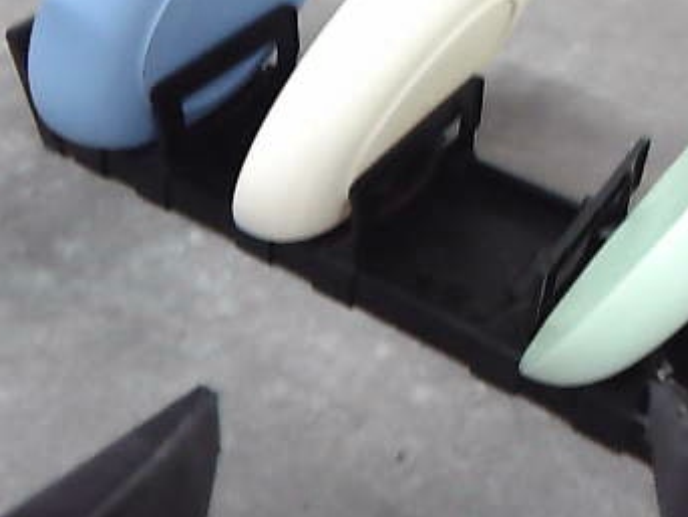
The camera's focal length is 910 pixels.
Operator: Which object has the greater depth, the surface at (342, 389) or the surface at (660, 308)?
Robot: The surface at (342, 389).
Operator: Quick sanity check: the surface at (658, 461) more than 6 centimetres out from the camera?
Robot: Yes.
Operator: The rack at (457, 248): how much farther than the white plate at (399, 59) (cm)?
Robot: 13.0 centimetres.
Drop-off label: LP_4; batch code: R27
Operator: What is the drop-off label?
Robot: The drop-off label is LP_4.
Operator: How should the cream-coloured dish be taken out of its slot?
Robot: Grip its rim and lift gently.
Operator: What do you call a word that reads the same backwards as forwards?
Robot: A palindrome.
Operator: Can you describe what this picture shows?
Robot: A black rack on a grey surface holds blue, cream and pale green dishes, with dark gripper fingers at the bottom edge of the view.
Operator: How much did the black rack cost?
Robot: Can't tell from the photo.
